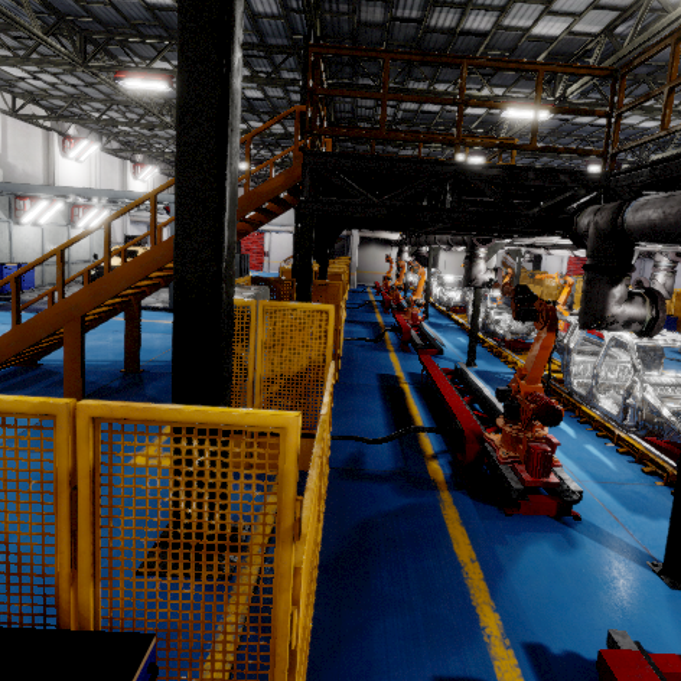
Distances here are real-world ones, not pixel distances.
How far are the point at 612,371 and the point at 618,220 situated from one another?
5.78 meters

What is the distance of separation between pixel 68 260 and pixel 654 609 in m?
26.6

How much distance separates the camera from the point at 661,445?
6.91 m

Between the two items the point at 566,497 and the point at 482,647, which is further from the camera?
the point at 566,497

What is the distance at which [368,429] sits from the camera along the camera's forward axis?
7.87 metres

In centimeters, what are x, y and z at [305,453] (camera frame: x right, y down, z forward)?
(-45, 147, 633)

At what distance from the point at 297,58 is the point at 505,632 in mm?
16274

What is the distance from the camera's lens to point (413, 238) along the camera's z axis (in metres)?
21.1

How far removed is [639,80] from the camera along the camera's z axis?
1390cm

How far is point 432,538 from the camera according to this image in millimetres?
5037

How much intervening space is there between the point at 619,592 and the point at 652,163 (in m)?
4.43

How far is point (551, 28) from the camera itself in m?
11.5

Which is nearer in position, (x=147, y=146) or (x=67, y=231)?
(x=67, y=231)

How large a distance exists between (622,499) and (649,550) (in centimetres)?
107

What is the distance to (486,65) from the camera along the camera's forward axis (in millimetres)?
5582

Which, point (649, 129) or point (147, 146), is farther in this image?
point (147, 146)

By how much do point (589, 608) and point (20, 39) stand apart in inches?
826

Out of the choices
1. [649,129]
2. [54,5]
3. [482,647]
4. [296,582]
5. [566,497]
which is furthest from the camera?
[649,129]

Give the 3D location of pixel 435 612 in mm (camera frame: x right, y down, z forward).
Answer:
(815, 2271, 4060)

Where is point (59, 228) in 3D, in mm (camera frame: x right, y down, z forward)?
(-13677, -5602, 23016)

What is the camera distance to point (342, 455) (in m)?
6.88

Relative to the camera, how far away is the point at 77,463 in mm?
2212

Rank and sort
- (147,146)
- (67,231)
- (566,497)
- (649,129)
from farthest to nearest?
(147,146)
(67,231)
(649,129)
(566,497)
